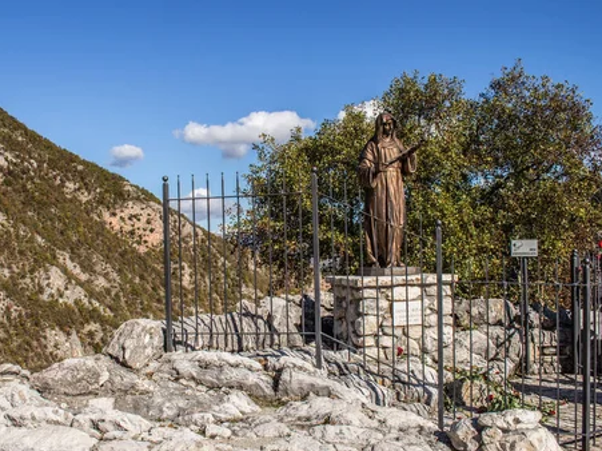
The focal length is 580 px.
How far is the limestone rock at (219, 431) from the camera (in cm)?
443.8
